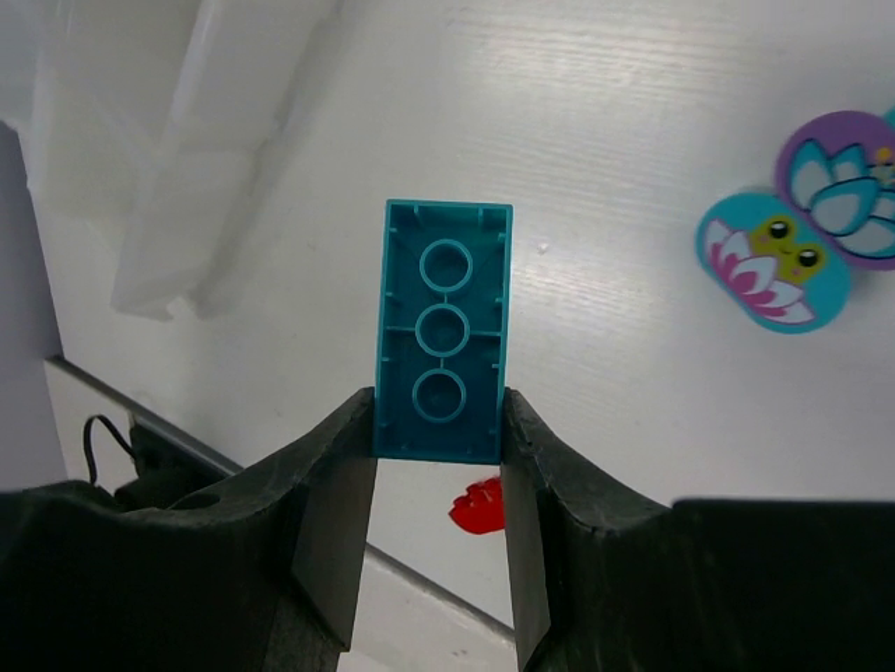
Relative to the camera, the teal brick sits at a depth of 13.3 cm.
Edge to edge, the teal brick spans 3.0 cm.
The estimated length of the teal brick is 6.2 cm.
